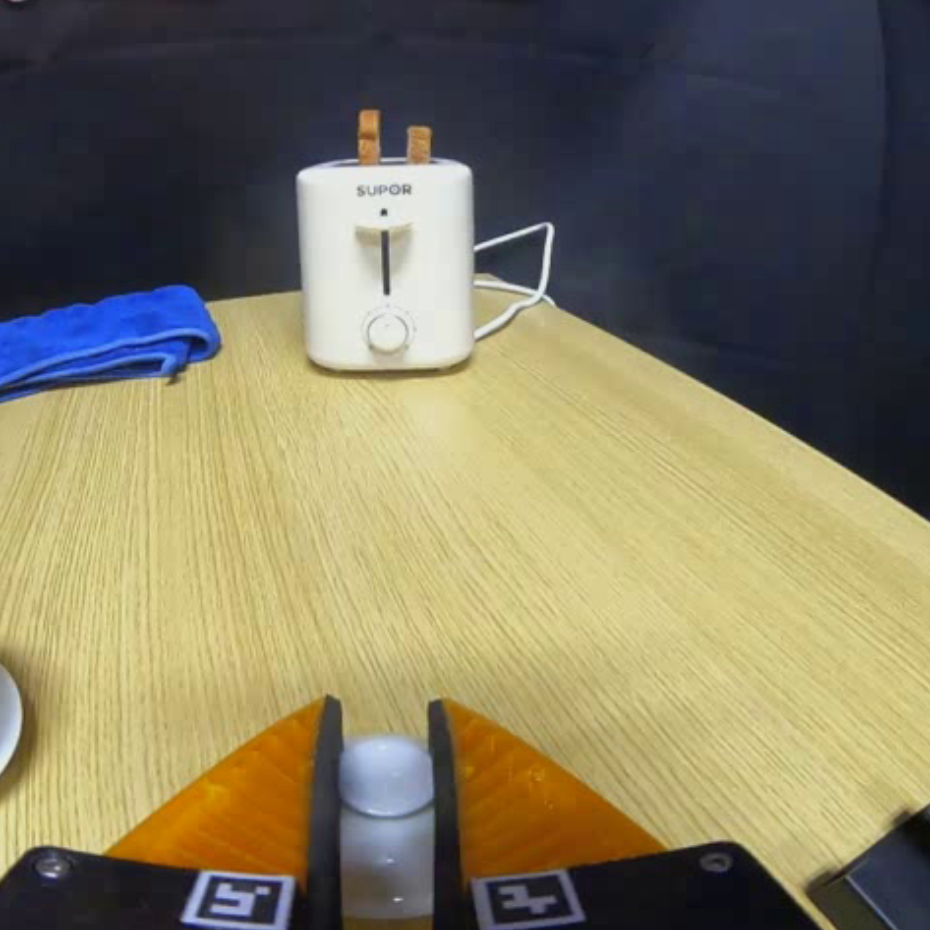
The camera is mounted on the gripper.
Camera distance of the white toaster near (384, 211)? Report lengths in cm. 42.4 cm
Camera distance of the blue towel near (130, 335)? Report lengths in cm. 51.7 cm
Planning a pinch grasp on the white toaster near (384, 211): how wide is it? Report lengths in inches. 5.1 in
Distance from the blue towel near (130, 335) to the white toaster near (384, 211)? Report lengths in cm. 25.2 cm
